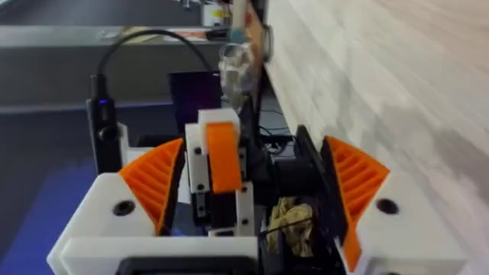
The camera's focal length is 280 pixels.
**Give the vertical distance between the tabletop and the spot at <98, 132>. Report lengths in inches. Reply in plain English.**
Its height is 12.0 inches.

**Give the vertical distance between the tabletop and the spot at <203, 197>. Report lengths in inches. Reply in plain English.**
Its height is 7.2 inches.

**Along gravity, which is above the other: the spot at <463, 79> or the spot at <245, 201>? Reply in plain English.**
The spot at <245, 201> is higher.

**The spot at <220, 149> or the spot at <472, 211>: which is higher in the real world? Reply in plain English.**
The spot at <220, 149> is higher.

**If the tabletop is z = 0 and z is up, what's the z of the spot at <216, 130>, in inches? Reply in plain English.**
It's 6.7 inches up.

